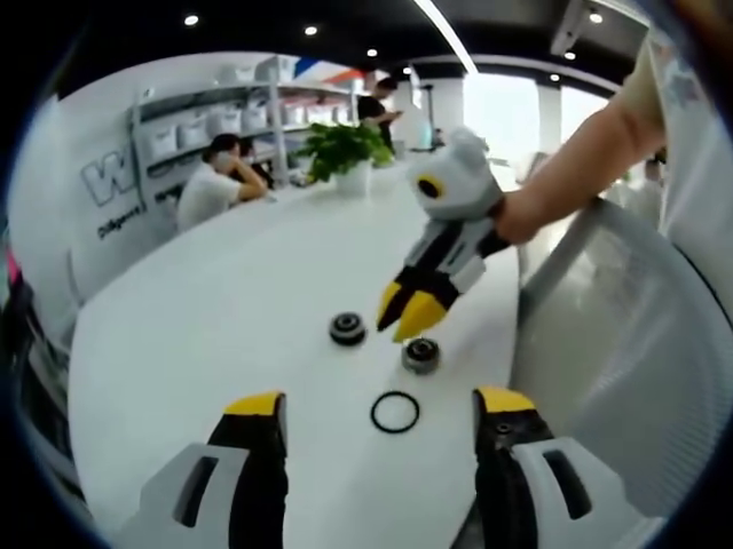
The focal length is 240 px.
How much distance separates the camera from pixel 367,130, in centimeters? 75.7 centimeters
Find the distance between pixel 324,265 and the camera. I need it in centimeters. 44.6 centimeters
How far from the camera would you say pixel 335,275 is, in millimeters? 416 millimeters
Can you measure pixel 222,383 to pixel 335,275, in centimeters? 25.4 centimeters
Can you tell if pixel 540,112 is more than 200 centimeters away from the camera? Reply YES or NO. YES
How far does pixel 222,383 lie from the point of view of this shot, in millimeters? 233 millimeters
